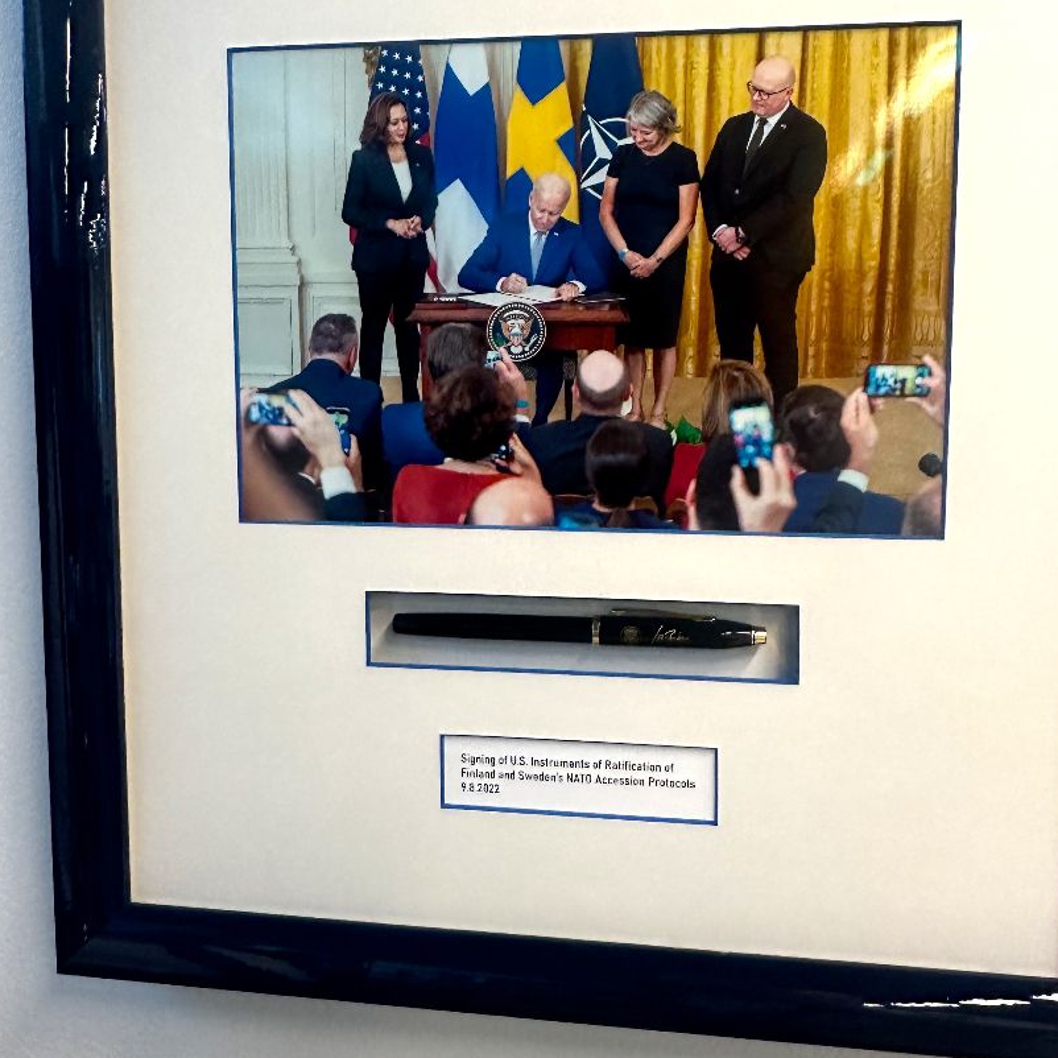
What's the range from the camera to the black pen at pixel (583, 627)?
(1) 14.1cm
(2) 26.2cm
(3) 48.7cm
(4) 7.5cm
(3)

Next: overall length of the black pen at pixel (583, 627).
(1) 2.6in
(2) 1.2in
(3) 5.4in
(3)

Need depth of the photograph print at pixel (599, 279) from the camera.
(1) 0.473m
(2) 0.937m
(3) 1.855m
(1)

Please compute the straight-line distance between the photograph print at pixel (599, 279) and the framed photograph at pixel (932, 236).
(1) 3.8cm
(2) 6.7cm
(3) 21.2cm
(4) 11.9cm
(4)

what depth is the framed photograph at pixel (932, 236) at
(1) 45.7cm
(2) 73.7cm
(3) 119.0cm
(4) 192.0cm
(1)

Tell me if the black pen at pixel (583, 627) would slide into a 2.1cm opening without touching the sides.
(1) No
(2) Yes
(2)

